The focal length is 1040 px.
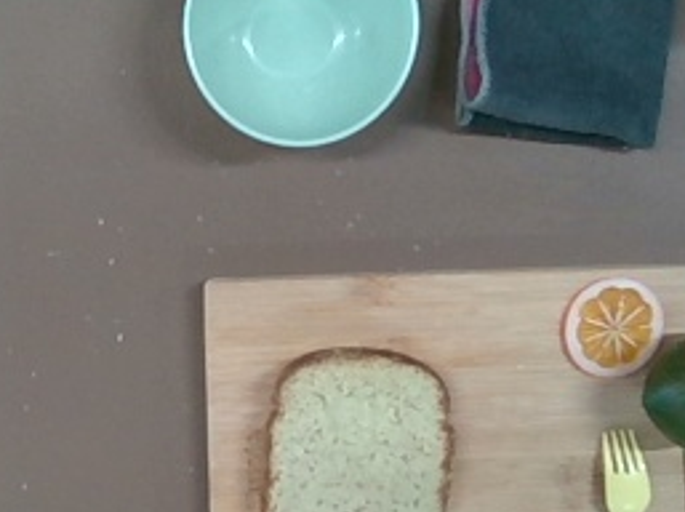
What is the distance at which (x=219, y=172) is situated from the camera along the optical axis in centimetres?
58.9

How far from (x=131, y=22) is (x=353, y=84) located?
5.04 inches

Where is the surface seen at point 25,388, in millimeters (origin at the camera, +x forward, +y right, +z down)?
(588, -187, 78)

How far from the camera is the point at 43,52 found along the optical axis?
22.30 inches

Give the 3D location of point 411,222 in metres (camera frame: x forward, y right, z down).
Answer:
(0.608, 0.038, -0.019)

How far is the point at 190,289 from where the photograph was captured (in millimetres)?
595

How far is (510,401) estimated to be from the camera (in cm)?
61.5

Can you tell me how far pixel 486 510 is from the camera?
24.52 inches

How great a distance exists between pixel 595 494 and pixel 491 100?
24.3 cm

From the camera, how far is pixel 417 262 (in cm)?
61.1

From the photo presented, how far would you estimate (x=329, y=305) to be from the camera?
23.39 inches

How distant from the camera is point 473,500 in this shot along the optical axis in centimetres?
62.1

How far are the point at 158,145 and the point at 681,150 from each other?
297 mm

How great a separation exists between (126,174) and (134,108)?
38mm

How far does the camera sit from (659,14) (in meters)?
0.59

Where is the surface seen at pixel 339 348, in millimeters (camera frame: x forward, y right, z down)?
(596, -3, 53)

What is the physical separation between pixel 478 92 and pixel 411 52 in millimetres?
47

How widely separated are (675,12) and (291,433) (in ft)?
1.04

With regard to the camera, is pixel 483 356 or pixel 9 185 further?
pixel 483 356
